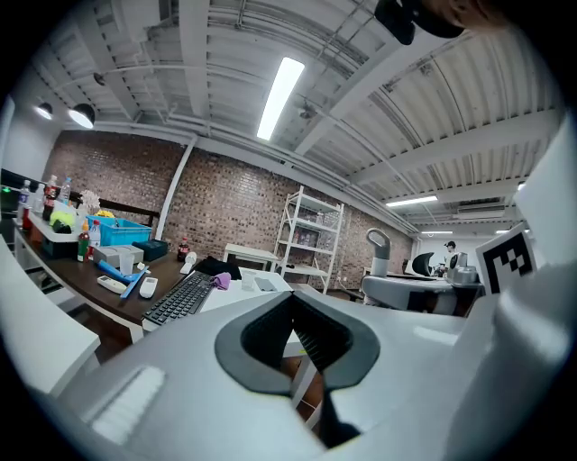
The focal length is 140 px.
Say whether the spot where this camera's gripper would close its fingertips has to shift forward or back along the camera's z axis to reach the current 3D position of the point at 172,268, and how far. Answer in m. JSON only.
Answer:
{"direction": "forward", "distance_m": 0.467}

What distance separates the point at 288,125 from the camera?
202.8 centimetres

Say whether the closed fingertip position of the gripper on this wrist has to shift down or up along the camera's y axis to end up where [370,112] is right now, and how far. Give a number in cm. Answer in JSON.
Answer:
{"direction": "up", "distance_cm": 164.1}

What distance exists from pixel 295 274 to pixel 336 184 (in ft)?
7.22

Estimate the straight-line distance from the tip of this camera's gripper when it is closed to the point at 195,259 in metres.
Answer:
0.90

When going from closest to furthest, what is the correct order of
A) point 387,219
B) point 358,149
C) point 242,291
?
point 242,291 → point 358,149 → point 387,219

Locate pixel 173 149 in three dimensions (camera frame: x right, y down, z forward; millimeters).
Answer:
(-2154, -1445, 1876)

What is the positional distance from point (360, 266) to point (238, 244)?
331.9 cm

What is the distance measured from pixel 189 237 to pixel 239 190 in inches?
47.64

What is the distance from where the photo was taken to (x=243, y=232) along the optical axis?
7.882 ft

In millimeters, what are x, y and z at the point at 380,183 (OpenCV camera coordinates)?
(2320, -1119, 2997)

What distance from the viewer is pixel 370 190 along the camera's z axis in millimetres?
3506

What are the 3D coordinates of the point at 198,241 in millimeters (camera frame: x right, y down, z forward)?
(-1543, 254, 2073)

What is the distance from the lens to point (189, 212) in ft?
6.63

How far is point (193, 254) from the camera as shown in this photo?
0.79 meters

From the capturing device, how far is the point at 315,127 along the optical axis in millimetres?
1593

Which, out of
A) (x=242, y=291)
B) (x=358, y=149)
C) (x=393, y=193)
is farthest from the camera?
(x=393, y=193)

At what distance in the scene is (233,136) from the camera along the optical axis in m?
1.97

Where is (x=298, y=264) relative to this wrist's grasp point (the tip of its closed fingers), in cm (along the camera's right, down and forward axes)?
(20.0, 72.9, 266.5)

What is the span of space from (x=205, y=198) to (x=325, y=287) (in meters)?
2.70

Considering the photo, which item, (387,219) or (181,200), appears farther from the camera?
(387,219)

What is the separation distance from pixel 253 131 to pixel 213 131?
780 mm

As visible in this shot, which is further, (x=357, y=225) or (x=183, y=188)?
(x=357, y=225)

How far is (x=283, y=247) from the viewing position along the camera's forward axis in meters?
2.65

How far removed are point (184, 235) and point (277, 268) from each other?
1.71 metres

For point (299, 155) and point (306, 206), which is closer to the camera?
point (299, 155)

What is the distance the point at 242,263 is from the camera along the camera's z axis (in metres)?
2.26
